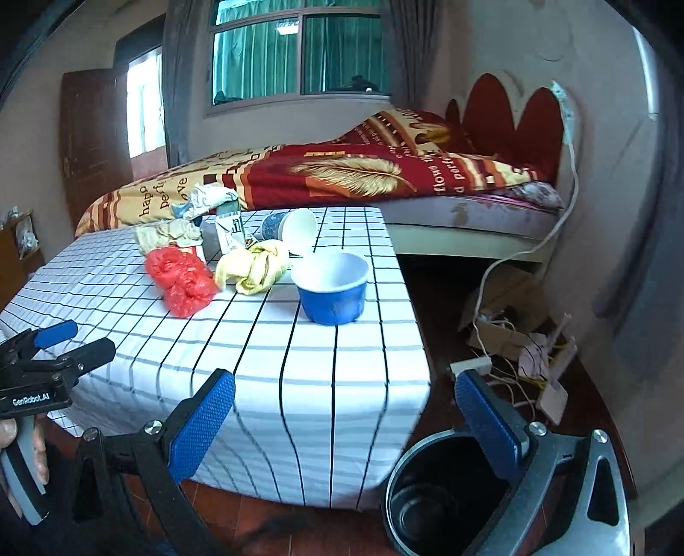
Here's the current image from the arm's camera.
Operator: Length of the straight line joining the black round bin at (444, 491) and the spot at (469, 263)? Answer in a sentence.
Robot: I'd say 92.5 cm.
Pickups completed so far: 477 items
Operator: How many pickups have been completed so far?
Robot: 477 items
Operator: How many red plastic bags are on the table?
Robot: One
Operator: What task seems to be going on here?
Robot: Clearing rubbish off the table
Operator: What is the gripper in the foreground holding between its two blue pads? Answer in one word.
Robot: Nothing
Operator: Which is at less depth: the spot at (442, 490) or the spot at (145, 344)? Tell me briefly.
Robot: The spot at (145, 344), I think.
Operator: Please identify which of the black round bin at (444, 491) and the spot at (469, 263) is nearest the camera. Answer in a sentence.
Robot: Pretty sure it's the black round bin at (444, 491).
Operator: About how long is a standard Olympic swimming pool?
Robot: A standard Olympic swimming pool is 50 metres long.
